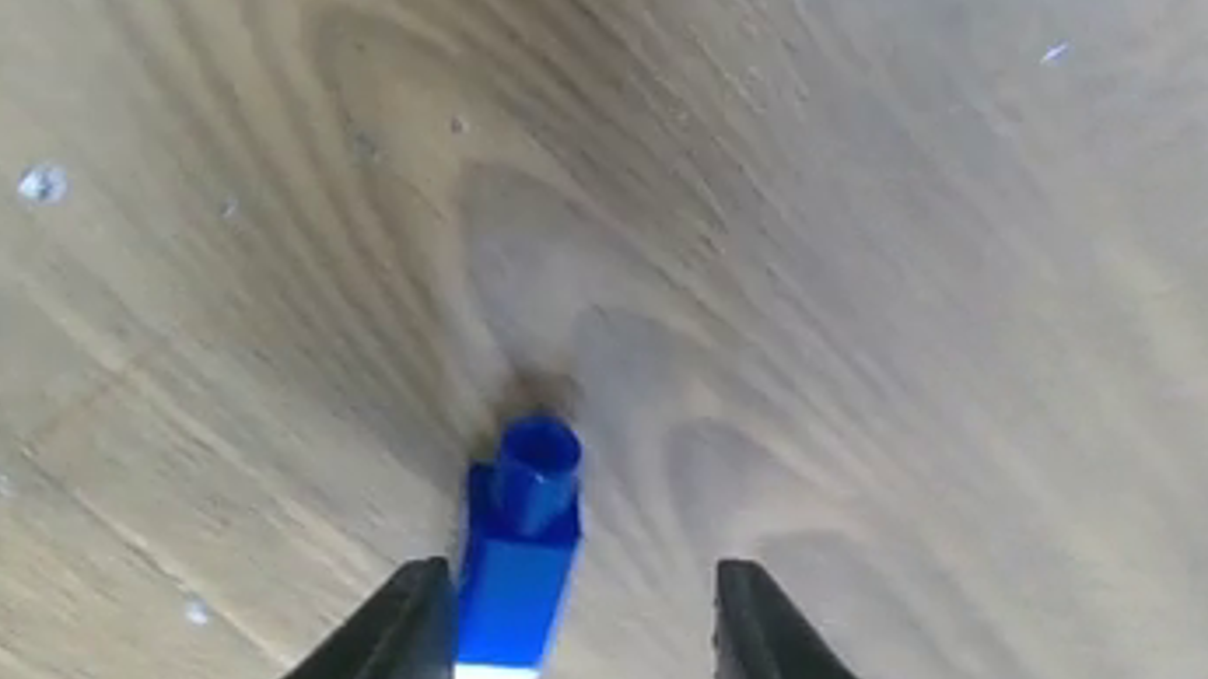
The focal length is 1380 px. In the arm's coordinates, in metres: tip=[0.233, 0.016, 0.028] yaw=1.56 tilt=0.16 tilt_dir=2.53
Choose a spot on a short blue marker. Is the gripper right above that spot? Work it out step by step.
Short blue marker: pixel (523, 526)
Where the gripper would land: (575, 546)
Gap right in the picture: about -0.006 m
Gap up in the picture: about 0.003 m
Picture right, in the arm's axes = (cos(yaw), sin(yaw)) = (cos(1.56), sin(1.56)) = (0.011, 1.000)
Picture up, in the arm's axes = (-sin(yaw), cos(yaw)) = (-1.000, 0.011)
Move = gap right * picture right + gap up * picture up = -0.006 * (0.011, 1.000) + 0.003 * (-1.000, 0.011) = (-0.003, -0.006) m
Target = tip + move = (0.233, 0.016) + (-0.003, -0.006) = (0.230, 0.010) m
Length of the move = sqrt((-0.003)^2 + (-0.006)^2) = 0.007 m
Lined up (within 0.02 m)? 0.007 < 0.02, so yes
